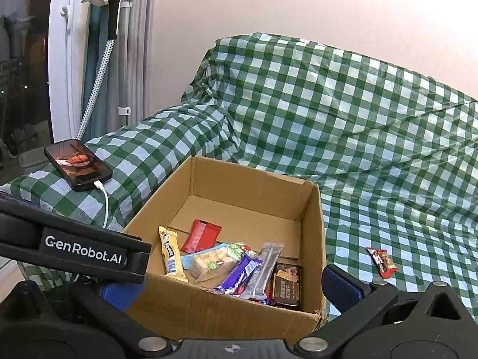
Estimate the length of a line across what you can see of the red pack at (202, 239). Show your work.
True span ≈ 5.0 cm
Edge pixels: (190, 233), (214, 245)
Apparent span = √((214 − 190)² + (245 − 233)²) = 27 px
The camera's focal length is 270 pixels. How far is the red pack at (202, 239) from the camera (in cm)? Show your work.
Depth = focal length × true span / apparent span = 270 × 5.0 / 27 = 50.0 cm
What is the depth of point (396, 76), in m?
0.673
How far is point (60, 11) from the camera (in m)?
0.751
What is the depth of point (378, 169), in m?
0.746
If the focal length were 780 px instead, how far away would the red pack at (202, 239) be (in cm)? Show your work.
Depth = focal length × true span / apparent span = 780 × 5.0 / 27 = 144.4 cm
